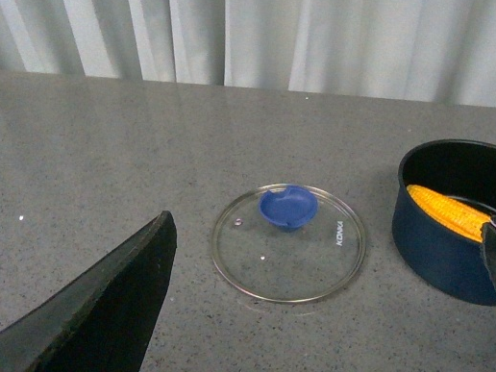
Given the location of the pot at (445, 248), what camera-frame translation (left/right, up/down, forward/back) would bring the corn at (449, 211) to it?
Options: left 0.01 m / down 0.03 m / back 0.02 m | left 0.01 m / up 0.03 m / back 0.02 m

left 0.01 m / down 0.03 m / back 0.02 m

Please say whether the corn appears left or right of the lid in the photo.
Options: left | right

right

Suppose the fingers open to 0.3 m. Is the lid too wide to slip between them?
Options: No | Yes

No

